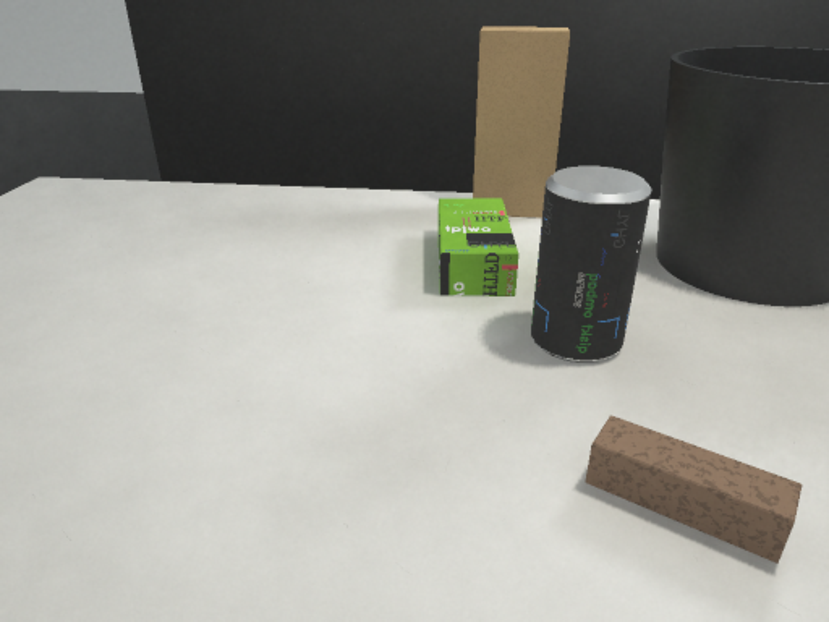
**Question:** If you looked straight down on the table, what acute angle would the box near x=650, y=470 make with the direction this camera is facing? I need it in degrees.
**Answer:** 56

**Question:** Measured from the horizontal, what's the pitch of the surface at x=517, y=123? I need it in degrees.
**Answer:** 90

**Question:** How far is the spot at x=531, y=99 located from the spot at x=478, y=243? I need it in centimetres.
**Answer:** 19.2

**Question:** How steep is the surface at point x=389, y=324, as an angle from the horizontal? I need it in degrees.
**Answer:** 0

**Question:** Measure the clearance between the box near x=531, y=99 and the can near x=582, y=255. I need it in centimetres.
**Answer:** 21.3

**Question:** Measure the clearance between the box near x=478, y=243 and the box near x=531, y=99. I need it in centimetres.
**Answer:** 5.3

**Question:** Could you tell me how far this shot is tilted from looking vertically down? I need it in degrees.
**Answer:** 61

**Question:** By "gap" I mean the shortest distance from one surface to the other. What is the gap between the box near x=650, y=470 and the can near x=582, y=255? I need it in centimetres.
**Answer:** 8.8

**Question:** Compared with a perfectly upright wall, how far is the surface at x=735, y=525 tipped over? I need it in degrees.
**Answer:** 0

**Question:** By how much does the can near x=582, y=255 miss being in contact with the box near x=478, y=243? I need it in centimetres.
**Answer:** 4.5

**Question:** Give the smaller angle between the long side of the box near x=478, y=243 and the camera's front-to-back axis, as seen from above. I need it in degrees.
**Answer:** 1

